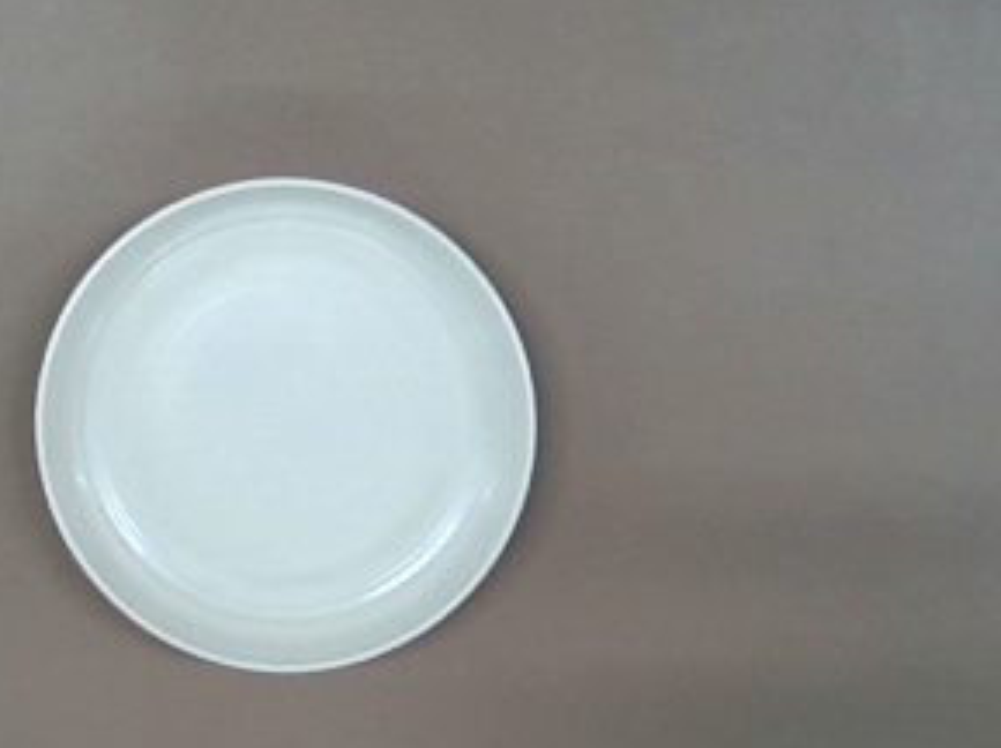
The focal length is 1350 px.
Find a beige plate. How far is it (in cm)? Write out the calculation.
Pixel: (289, 427)
Opposite edges: (110, 602), (463, 249)
Span in the image = sqrt((463 - 110)^2 + (602 - 249)^2) = 499 px
True span: about 20.1 cm
Distance = focal length * true span / span in the image = 1350 * 20.1 / 499 = 54.4 cm
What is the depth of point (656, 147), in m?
0.535
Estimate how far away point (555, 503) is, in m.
0.563
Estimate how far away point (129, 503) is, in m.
0.558
